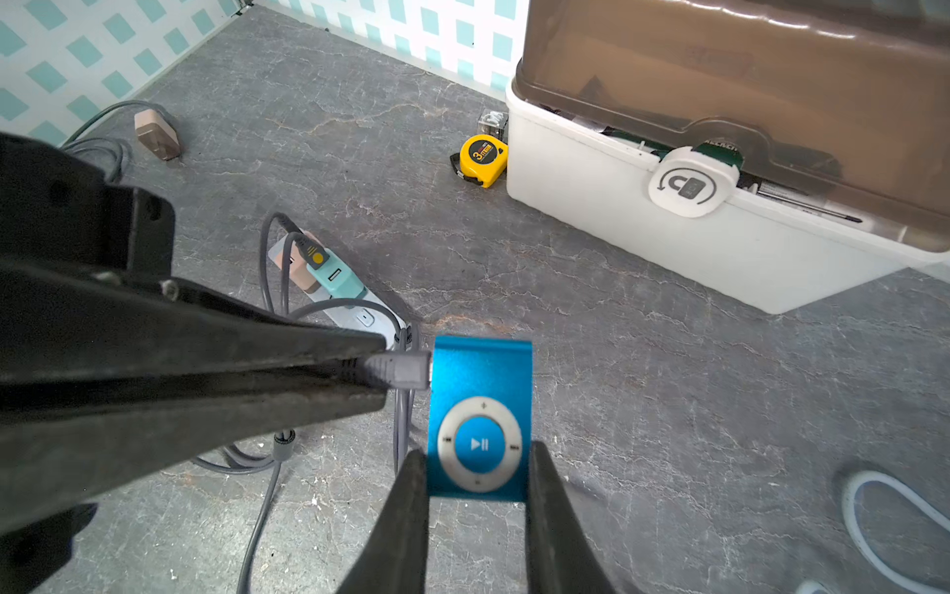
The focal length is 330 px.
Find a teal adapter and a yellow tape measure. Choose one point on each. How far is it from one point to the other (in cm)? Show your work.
Teal adapter: at (330, 280), depth ≈ 29.2 cm
Yellow tape measure: at (482, 157), depth ≈ 39.9 cm
Offset in the image plane ≈ 19.7 cm
Depth offset = 39.9 - 29.2 = 10.7 cm
Total distance = √(offset in the image plane² + depth offset²) = √(19.7² + 10.7²) = 22.4 cm
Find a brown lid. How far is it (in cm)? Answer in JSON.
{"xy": [683, 74], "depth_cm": 21.1}
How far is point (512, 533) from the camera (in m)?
0.07
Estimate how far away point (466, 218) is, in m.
0.40
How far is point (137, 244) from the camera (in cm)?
9.9
